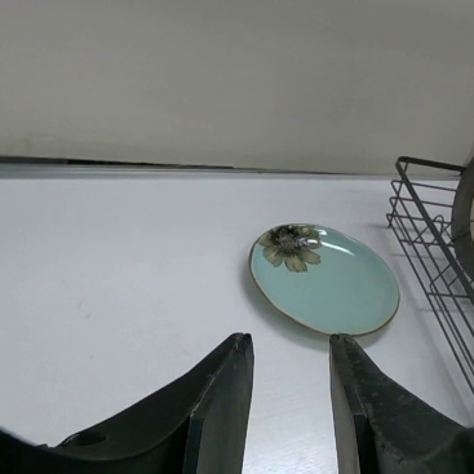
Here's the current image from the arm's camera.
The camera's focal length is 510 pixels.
From this photo, how wide is the pale teal plate at column 314, row 273, in meters? Answer: It measures about 0.195 m.
Estimate the camera's range to the flower at column 288, row 243. Measure in meters. Answer: I'd say 0.677 m.
Depth of the pale teal plate at column 314, row 273 from the viewer, in meters? Answer: 0.660 m or so.
